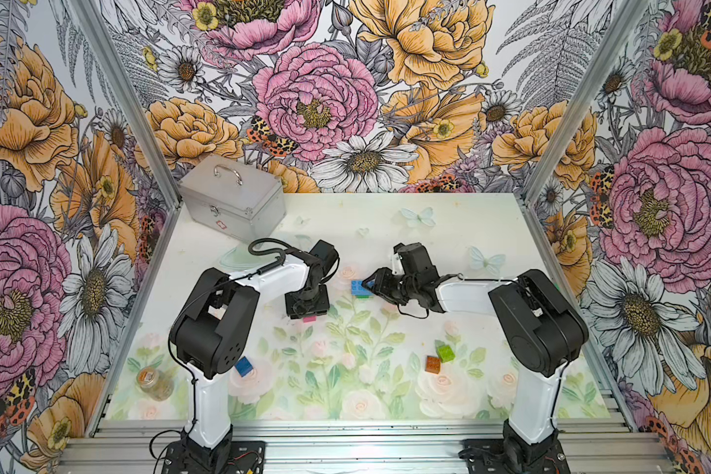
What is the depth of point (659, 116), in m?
0.776
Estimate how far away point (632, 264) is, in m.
0.852
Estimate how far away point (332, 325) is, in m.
0.949
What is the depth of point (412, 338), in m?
0.932
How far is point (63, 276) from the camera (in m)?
0.768
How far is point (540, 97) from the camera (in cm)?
101.1
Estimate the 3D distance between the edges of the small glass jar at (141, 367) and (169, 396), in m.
0.097
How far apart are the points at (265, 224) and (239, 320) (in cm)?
54.5
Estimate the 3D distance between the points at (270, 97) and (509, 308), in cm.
78.8
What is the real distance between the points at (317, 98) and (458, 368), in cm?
77.3
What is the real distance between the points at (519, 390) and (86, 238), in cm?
92.9
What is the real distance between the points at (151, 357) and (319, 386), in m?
0.409
